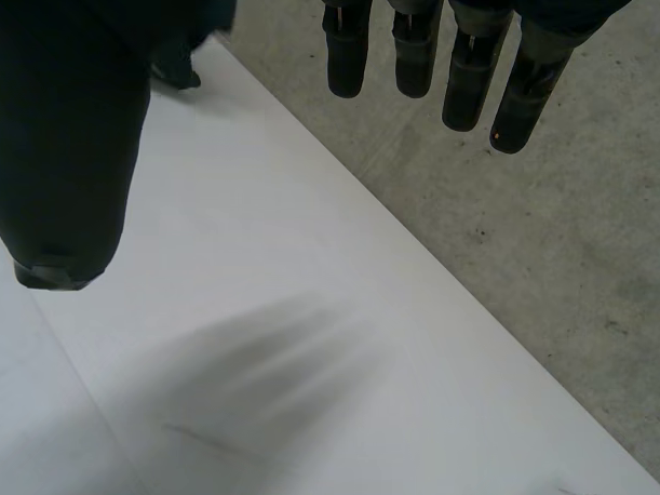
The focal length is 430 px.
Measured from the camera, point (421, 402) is 355 millimetres away.
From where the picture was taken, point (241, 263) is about 347 millimetres away.
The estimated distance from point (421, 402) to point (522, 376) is 240 millimetres.
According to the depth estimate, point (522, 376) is 528 millimetres from the camera.
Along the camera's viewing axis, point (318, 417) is 276 millimetres out.
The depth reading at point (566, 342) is 583 millimetres.
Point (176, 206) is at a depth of 351 millimetres.
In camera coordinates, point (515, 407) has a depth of 453 millimetres.
